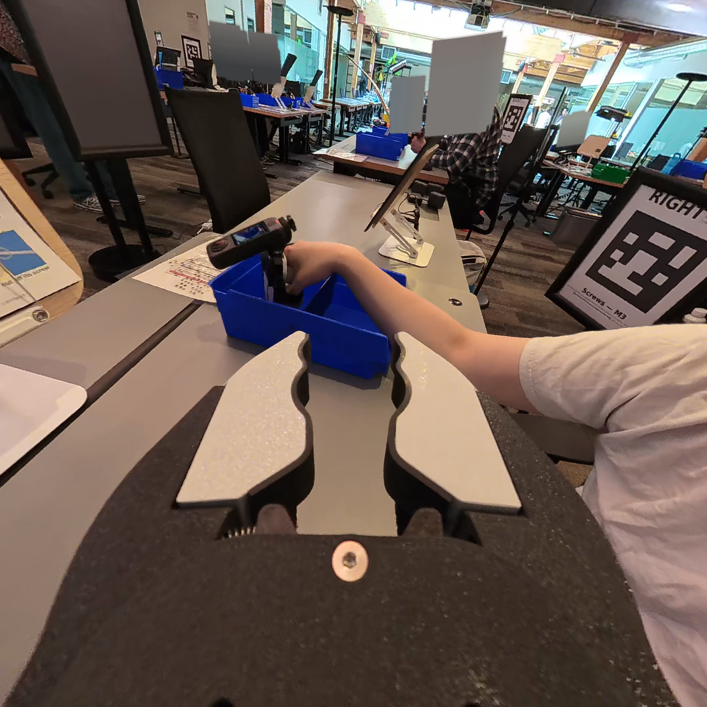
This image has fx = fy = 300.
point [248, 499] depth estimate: 6.2 centimetres
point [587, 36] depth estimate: 463.5 centimetres
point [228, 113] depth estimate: 116.7 centimetres
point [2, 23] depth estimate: 152.8 centimetres
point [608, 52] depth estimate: 471.0 centimetres
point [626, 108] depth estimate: 483.9 centimetres
